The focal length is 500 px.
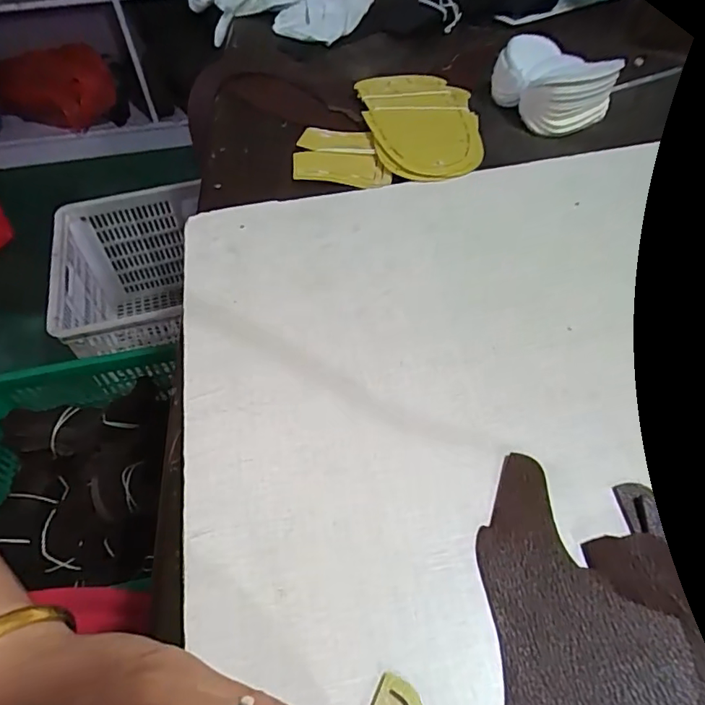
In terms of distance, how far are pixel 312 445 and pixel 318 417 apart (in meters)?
0.017

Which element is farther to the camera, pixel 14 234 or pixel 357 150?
pixel 14 234

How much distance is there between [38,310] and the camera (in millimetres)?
1538

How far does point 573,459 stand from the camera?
0.850ft

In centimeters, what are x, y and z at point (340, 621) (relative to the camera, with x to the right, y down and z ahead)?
(-0.5, 11.4, 21.2)

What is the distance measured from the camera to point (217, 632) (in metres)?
0.211

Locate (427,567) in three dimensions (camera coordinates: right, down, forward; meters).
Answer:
(0.033, 0.096, 0.224)

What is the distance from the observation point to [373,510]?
241 millimetres

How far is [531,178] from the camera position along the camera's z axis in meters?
0.419

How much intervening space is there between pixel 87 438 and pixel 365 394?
80.2 centimetres

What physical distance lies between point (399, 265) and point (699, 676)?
0.262 meters

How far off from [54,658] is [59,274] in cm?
107.5

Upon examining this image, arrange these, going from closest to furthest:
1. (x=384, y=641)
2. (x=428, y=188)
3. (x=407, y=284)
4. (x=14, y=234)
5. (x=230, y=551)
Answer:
(x=384, y=641) < (x=230, y=551) < (x=407, y=284) < (x=428, y=188) < (x=14, y=234)

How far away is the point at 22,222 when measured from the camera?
5.293 ft

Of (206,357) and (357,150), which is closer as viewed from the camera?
(206,357)

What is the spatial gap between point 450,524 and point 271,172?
33.3 centimetres

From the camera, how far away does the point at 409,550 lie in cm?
22.9

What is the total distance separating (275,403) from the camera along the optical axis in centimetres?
28.6

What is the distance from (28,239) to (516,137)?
1.651 m

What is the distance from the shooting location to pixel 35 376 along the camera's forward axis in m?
0.899

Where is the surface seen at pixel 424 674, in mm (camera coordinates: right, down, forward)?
(29, 129, 201)

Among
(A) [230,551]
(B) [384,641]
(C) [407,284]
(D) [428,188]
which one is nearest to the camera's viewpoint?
(B) [384,641]

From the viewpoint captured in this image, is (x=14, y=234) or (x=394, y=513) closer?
(x=394, y=513)
